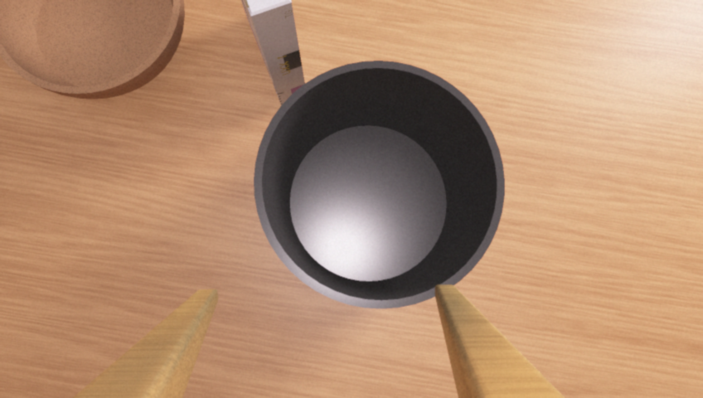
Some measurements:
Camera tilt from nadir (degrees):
8
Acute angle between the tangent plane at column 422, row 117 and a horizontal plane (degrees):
85
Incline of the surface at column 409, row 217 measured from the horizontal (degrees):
0
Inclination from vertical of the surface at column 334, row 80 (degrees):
1
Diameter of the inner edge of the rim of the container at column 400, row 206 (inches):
3.7
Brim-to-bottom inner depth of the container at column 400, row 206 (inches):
2.6
